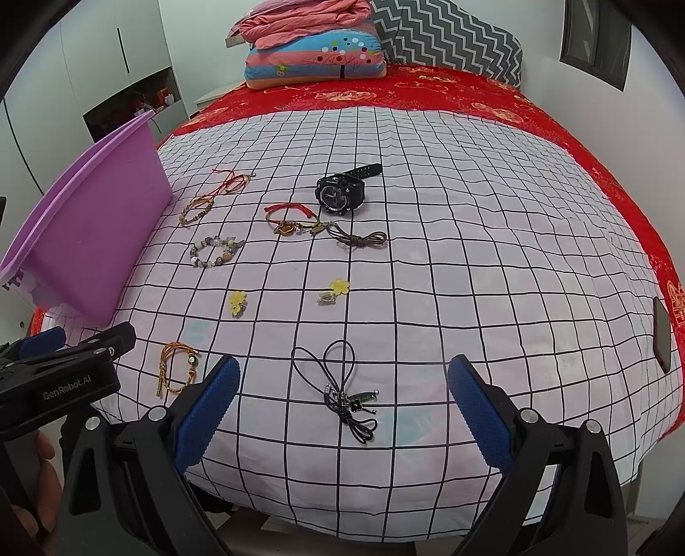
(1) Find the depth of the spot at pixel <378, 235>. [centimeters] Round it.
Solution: 32 centimeters
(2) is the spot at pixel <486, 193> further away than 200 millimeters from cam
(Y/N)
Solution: Y
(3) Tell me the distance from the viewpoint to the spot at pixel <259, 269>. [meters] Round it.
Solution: 0.30 meters
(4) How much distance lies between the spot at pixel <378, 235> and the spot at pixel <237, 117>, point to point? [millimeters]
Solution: 752 millimeters
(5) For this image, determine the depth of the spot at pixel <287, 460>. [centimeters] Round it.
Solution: 19 centimeters
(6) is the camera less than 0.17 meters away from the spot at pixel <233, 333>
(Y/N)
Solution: N
